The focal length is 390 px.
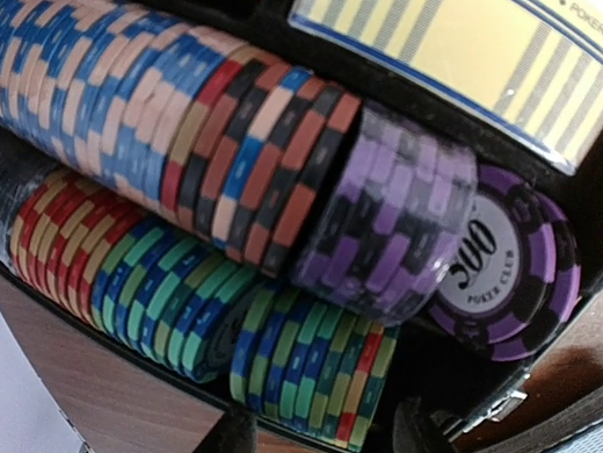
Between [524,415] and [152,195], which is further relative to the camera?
[524,415]

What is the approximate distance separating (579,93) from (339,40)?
4.7 cm

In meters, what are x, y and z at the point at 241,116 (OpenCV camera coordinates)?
(-0.009, -0.017, 0.059)

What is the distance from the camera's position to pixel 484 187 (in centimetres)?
7.4

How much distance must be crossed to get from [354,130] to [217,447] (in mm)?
67

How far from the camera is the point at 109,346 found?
0.338 feet

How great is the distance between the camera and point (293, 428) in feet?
0.280

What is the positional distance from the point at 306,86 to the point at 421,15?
25 millimetres

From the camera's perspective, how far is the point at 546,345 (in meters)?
0.070

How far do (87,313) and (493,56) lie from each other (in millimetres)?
104

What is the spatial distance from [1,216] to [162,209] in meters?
0.051

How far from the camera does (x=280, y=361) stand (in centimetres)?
7.9

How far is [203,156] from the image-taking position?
2.34 inches

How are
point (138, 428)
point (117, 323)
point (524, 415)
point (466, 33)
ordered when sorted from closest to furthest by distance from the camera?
point (466, 33) → point (117, 323) → point (524, 415) → point (138, 428)

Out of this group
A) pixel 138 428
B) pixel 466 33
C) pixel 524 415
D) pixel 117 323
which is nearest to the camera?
pixel 466 33

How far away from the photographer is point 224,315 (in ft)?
0.268

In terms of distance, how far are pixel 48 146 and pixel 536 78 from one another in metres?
0.097

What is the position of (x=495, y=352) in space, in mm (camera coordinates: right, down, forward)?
(42, 28, 75)

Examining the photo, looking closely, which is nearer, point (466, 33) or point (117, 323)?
point (466, 33)

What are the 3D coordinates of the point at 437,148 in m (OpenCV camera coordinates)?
(0.023, -0.014, 0.064)

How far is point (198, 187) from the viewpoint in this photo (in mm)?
62

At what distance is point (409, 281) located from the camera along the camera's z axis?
6.1cm

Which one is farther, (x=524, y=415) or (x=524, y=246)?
(x=524, y=415)
